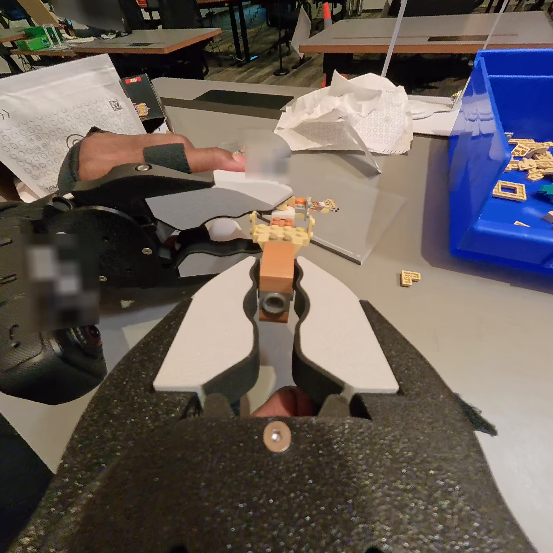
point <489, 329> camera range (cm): 19.0
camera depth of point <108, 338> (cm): 21.6
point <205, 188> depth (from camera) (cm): 13.5
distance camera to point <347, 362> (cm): 7.0
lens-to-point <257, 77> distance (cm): 331.8
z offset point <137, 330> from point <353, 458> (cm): 17.2
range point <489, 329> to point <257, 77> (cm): 428.7
